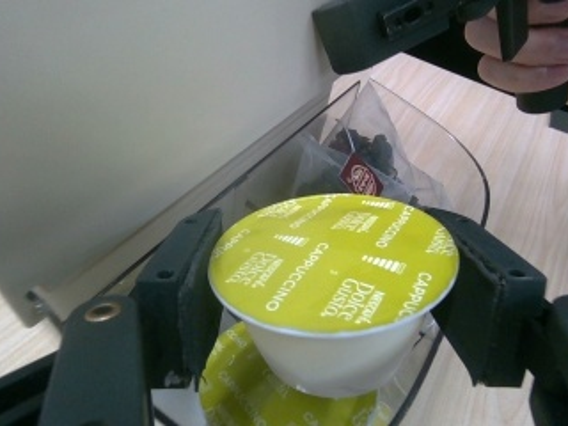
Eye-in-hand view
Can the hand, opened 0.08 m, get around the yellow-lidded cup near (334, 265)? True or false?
true
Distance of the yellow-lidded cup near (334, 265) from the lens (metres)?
0.076
